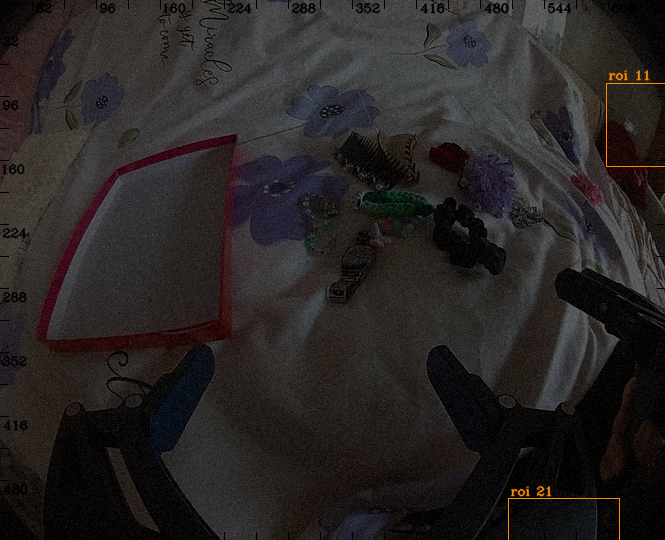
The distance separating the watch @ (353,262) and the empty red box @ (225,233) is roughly 113 millimeters.
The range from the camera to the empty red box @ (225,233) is 190 millimeters.
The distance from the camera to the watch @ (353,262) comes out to 227 millimeters.
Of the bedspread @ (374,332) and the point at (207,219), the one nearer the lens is the bedspread @ (374,332).
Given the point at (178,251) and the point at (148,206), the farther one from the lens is the point at (148,206).
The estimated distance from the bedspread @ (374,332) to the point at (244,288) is 111 millimeters.
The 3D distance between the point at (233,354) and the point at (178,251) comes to 123 millimeters.
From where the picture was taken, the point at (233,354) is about 163 millimeters away.
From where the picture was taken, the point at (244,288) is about 208 millimeters away.
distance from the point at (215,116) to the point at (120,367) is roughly 409 millimeters
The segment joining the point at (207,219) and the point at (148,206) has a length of 105 millimeters.
